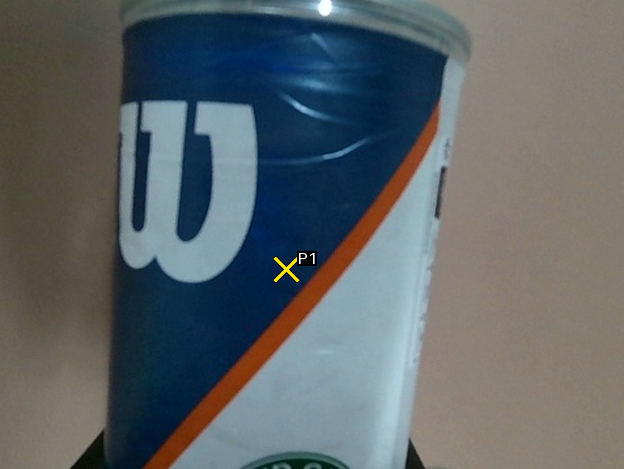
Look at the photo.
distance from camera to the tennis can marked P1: 8.8 centimeters
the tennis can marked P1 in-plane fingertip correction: 1.0 centimeters right, then 6.6 centimeters up
